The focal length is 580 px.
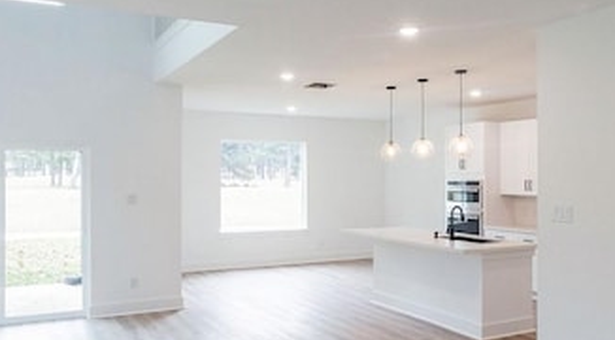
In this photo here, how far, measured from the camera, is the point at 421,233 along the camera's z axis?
704cm

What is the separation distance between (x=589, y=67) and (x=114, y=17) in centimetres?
501

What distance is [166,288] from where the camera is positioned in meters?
6.79

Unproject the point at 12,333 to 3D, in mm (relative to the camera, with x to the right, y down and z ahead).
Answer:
(-3006, 1661, 5649)

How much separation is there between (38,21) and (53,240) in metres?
2.35

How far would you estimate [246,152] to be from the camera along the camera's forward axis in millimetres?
10325

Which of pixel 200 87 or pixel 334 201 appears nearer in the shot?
pixel 200 87

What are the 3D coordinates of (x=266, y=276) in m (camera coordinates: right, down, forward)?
(-0.66, 1.74, 9.18)

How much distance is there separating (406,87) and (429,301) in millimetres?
2682

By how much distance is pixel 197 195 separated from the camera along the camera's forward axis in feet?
32.1

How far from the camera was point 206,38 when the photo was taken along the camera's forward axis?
16.7 ft

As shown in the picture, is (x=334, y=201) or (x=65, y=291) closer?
(x=65, y=291)

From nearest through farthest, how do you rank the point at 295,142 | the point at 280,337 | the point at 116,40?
the point at 280,337 → the point at 116,40 → the point at 295,142

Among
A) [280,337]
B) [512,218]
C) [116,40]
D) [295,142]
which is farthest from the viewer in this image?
[295,142]

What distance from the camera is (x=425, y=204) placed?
1047 centimetres

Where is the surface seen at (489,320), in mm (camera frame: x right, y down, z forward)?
(1743, 1446, 5451)

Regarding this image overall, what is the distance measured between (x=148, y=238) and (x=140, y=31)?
7.84 ft

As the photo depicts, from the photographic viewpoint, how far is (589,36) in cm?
379

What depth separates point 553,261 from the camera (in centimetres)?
392

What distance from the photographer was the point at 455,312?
5.76m

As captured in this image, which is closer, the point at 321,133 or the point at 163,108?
the point at 163,108

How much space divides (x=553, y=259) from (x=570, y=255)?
0.46 feet

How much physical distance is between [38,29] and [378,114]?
593 cm
